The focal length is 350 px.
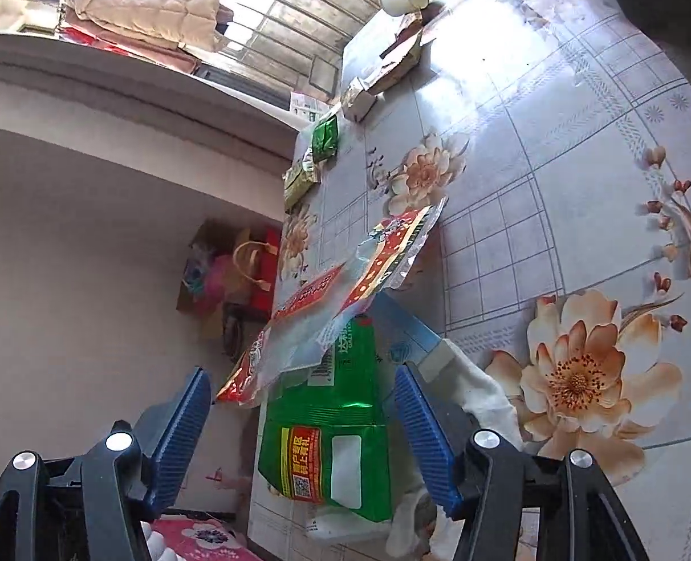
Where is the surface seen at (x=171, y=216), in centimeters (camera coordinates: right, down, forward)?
(-72.3, -27.3, 133.5)

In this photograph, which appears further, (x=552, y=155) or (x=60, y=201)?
(x=60, y=201)

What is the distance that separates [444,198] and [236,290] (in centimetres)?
111.7

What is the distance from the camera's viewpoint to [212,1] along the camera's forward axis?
1.261 metres

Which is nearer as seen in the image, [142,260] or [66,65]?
[66,65]

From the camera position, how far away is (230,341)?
1.422 meters

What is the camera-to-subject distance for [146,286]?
1.512 metres

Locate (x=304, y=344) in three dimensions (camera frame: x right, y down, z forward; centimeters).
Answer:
(-2.8, 4.4, 23.9)

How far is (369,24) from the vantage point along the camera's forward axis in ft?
2.244

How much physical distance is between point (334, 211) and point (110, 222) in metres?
1.396

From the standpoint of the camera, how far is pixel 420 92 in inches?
14.76

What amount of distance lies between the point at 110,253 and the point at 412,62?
159.7 cm

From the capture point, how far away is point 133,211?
1285 mm

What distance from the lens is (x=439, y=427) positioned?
0.090 metres

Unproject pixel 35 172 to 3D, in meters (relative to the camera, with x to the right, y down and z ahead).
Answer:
(-1.237, -0.458, 0.963)

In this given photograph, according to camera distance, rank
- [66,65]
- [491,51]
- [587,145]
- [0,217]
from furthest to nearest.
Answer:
[0,217]
[66,65]
[491,51]
[587,145]

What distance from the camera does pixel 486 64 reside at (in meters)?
0.288

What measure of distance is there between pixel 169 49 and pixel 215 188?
0.912 m

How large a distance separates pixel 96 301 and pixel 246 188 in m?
0.898

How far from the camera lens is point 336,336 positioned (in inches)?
8.48

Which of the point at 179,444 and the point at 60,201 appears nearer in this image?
the point at 179,444

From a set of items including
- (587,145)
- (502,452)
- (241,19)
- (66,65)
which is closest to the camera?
(502,452)

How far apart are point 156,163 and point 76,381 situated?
104.9 centimetres
